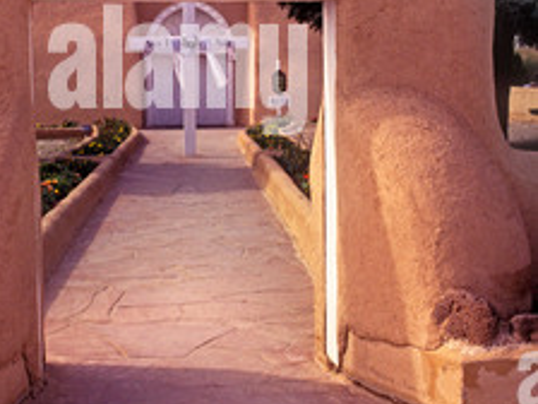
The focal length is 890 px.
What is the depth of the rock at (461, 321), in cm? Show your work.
Edge pixels: (432, 318), (499, 318)
Physical size ≈ 34.5 cm
Size in the image = 499 - 432 = 67 px
Distance = focal length * physical size / size in the image = 890 * 34.5 / 67 = 458.3 cm
